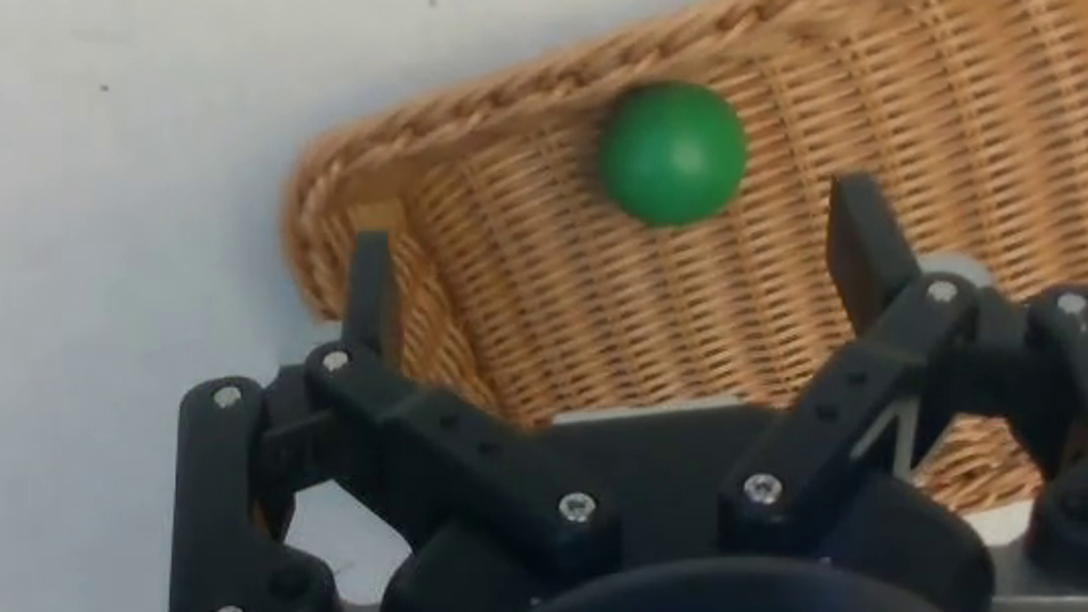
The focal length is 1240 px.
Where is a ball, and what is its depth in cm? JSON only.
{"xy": [668, 154], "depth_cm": 36.0}
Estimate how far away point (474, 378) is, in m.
0.450
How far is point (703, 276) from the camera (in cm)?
42.1
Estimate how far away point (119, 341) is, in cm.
47.0
